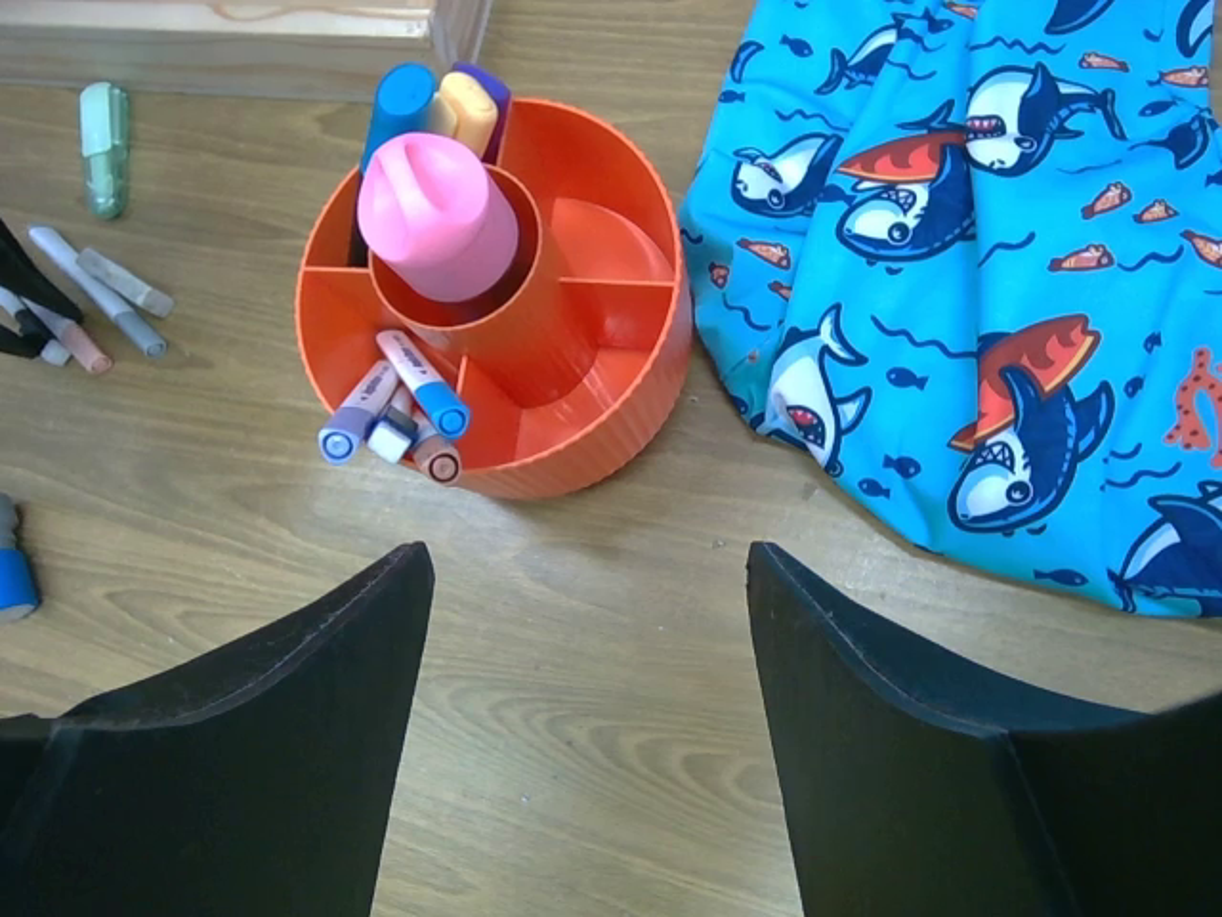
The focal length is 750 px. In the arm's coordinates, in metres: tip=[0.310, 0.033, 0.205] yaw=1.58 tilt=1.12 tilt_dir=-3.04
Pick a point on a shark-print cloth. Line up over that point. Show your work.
Shark-print cloth: pixel (951, 209)
Spot straight below the gripper: (682, 608)
Offset right in the picture ≈ 0.120 m
Offset up in the picture ≈ 0.157 m
Picture right, in the arm's axes = (cos(yaw), sin(yaw)) = (cos(1.58), sin(1.58)) = (-0.009, 1.000)
Picture up, in the arm's axes = (-sin(yaw), cos(yaw)) = (-1.000, -0.009)
Move = offset right × picture right + offset up × picture up = 0.120 × (-0.009, 1.000) + 0.157 × (-1.000, -0.009) = (-0.158, 0.119) m
Target = tip + move = (0.310, 0.033) + (-0.158, 0.119) = (0.152, 0.152) m
Distance to move = √((-0.158)² + 0.119²) = 0.198 m
Lined up before moving (within 0.02 m)? 0.198 ≥ 0.02, so no
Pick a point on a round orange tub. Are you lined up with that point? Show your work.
Round orange tub: pixel (569, 367)
Spot straight below the gripper: (682, 608)
Offset right in the picture ≈ -0.039 m
Offset up in the picture ≈ 0.096 m
Picture right, in the arm's axes = (cos(yaw), sin(yaw)) = (cos(1.58), sin(1.58)) = (-0.009, 1.000)
Picture up, in the arm's axes = (-sin(yaw), cos(yaw)) = (-1.000, -0.009)
Move = offset right × picture right + offset up × picture up = -0.039 × (-0.009, 1.000) + 0.096 × (-1.000, -0.009) = (-0.096, -0.040) m
Target = tip + move = (0.310, 0.033) + (-0.096, -0.040) = (0.214, -0.007) m
Distance to move = √((-0.096)² + (-0.040)²) = 0.104 m
Lined up (within 0.02 m)? 0.104 ≥ 0.02, so no
